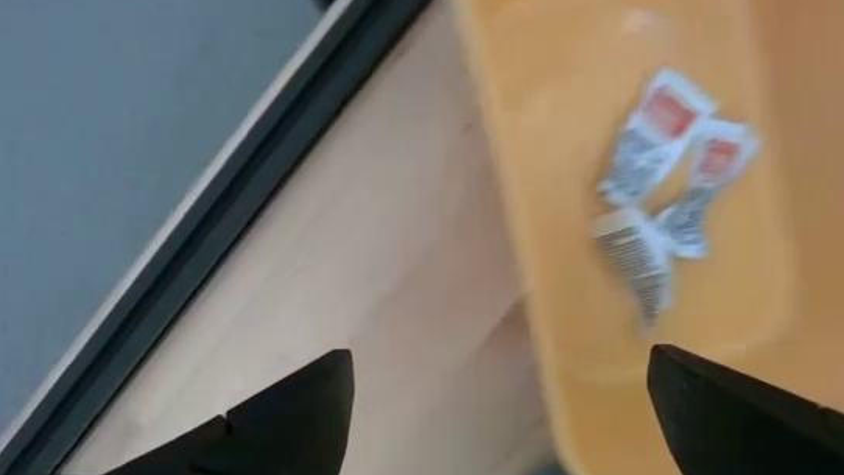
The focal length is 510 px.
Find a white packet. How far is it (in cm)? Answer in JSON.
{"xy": [676, 108], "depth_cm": 21.7}
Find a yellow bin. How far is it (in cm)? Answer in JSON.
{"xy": [801, 309], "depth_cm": 22.2}
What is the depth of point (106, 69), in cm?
21.2
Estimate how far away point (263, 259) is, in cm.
22.5
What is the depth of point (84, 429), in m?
0.22
